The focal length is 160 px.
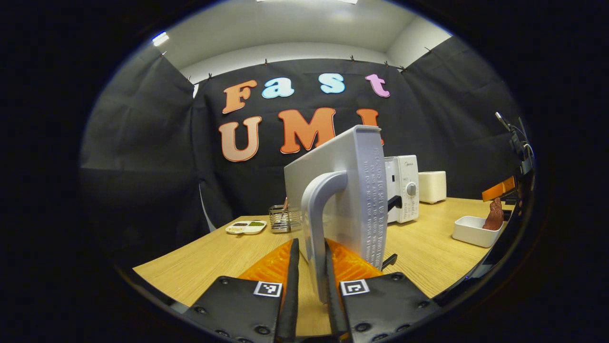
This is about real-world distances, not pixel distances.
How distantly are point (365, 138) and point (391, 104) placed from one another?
109.6 centimetres

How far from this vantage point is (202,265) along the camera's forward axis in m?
0.228

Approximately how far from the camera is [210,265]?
0.237 metres

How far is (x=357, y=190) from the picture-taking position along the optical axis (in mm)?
111

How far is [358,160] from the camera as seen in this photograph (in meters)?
0.110

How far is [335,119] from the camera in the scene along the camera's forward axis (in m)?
0.859

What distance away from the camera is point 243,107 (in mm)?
872

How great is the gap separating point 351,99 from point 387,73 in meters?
0.567

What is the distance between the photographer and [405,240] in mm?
283

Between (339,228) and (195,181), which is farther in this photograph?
(195,181)

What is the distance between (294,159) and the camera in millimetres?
860

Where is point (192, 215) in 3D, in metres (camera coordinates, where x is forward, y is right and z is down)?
(0.759, -0.720, 0.309)

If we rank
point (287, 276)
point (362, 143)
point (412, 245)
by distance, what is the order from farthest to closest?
point (412, 245) → point (362, 143) → point (287, 276)

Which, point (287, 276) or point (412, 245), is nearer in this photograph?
point (287, 276)

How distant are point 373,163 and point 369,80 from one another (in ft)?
3.940

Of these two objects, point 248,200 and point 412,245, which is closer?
point 412,245

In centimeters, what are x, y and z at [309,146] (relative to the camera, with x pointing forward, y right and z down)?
(85.1, 3.6, -17.8)

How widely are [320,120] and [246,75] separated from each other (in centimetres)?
78.2

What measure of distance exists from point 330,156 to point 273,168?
74.2cm

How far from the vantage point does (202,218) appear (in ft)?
2.792

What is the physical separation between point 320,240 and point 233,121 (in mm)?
996

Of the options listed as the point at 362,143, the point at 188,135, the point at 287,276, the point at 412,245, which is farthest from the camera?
the point at 188,135

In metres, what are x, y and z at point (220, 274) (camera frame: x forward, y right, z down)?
(0.208, -0.170, 0.233)
